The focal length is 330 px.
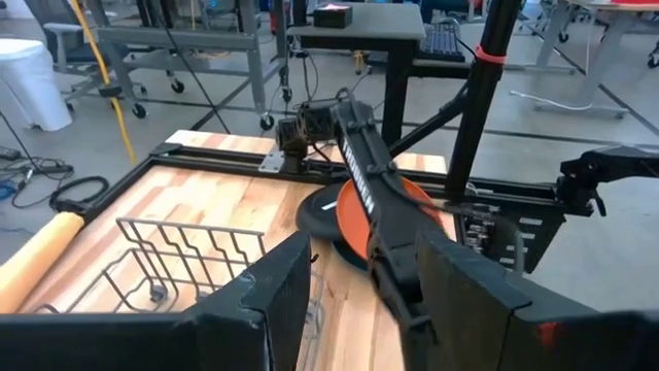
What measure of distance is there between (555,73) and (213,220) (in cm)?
427.3

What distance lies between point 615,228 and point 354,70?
282.8 centimetres

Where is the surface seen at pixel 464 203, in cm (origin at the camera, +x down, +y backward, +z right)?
(3.1, -71.4, 28.4)

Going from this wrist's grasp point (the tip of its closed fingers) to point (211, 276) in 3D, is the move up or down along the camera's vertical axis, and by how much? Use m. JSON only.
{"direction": "down", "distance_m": 0.129}

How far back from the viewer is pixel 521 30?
4863mm

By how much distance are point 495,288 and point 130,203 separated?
800 millimetres

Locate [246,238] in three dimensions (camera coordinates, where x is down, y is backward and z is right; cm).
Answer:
(9.5, -63.9, -16.4)

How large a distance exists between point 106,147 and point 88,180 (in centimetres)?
43.8

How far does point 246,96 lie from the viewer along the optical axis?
10.629 feet

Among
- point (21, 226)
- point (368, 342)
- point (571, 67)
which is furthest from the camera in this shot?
point (571, 67)

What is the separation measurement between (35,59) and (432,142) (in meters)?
2.93

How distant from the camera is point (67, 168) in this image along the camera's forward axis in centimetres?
225.0

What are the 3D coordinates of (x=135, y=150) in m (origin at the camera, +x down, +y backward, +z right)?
(-0.283, -2.463, -1.463)

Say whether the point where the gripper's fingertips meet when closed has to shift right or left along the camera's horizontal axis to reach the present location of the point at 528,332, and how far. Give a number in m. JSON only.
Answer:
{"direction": "right", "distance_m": 0.022}

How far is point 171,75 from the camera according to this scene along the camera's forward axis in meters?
3.37

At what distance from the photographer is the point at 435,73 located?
111.0 cm

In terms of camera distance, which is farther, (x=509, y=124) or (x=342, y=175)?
(x=509, y=124)

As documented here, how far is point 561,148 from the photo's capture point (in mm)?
2387

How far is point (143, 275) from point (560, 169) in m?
0.86

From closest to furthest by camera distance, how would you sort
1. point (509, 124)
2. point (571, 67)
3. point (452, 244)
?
point (452, 244) < point (509, 124) < point (571, 67)

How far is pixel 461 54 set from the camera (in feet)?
3.51

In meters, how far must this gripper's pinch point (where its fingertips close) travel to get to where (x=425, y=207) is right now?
0.23

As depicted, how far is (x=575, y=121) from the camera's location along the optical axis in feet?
9.06

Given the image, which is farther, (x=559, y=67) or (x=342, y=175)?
(x=559, y=67)

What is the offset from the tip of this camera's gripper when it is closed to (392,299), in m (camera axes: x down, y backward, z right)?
(0.070, -0.161, 0.039)

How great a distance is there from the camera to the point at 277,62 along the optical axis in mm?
2940

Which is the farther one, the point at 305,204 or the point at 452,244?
the point at 305,204
